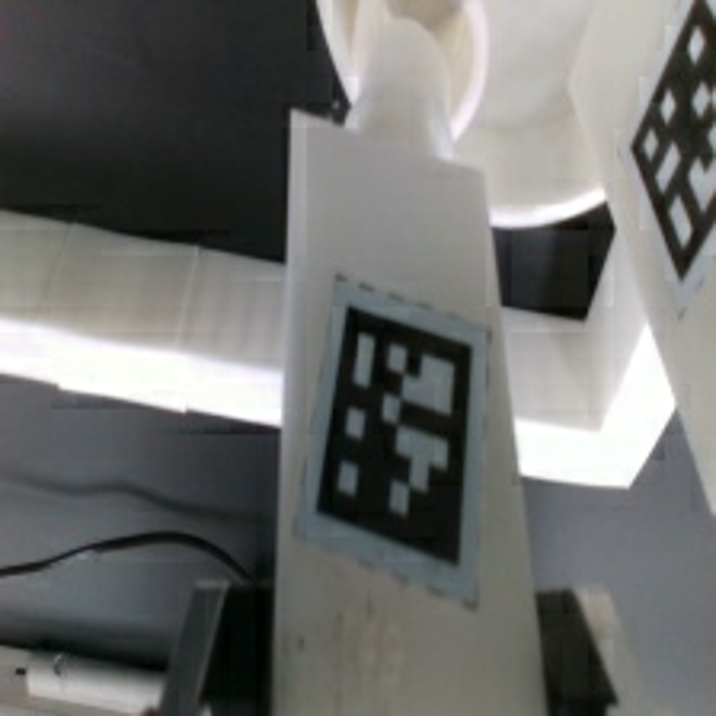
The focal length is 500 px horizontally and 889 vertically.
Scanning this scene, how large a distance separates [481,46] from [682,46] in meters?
0.050

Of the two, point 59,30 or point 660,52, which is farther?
point 59,30

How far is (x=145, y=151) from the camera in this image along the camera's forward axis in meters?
0.182

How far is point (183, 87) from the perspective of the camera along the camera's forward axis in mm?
168

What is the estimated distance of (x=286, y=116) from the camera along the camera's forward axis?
16.9cm

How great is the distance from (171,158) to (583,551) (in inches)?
9.20

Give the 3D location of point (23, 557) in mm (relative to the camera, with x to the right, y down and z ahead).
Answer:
(-235, 80, 350)

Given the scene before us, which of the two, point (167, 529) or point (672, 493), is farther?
point (167, 529)

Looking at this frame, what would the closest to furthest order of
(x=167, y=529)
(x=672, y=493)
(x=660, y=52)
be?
(x=660, y=52) → (x=672, y=493) → (x=167, y=529)

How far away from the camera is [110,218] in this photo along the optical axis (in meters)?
0.199

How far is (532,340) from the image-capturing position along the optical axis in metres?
0.194

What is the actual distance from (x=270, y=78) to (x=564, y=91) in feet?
0.295

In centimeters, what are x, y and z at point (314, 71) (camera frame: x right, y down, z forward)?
(-1.5, -5.0, 16.0)

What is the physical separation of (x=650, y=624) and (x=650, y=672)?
0.046m

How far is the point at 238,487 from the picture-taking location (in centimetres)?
28.1

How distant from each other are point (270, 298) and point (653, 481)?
18.6cm

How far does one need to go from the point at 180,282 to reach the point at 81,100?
4.7 centimetres

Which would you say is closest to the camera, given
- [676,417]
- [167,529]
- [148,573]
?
[676,417]

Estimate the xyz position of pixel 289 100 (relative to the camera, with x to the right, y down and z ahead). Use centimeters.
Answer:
(-2.4, -4.7, 16.6)

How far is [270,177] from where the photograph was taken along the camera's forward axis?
0.595ft

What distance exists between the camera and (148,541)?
1.051ft

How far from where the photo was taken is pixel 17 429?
0.903 ft

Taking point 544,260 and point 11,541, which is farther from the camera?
point 11,541
